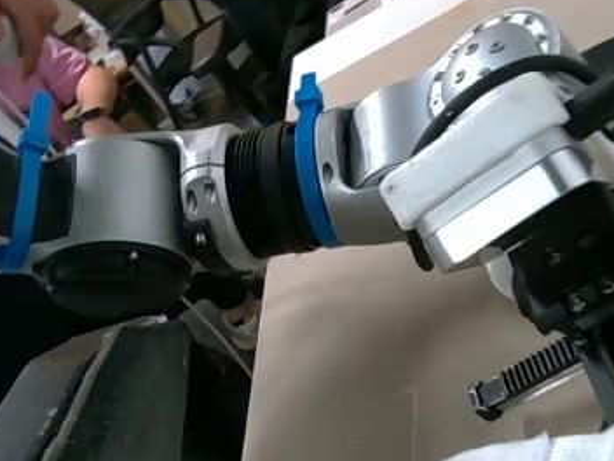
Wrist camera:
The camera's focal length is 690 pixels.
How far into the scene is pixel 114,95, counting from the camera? It's 127.7 centimetres away.
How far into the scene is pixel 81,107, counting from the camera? It's 125.8 centimetres away.
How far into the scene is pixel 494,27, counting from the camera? It's 25.4 centimetres away.
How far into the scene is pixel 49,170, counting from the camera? It's 28.9 centimetres away.
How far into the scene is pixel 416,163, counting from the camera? It's 17.7 centimetres away.
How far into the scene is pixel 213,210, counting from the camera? It's 28.6 centimetres away.
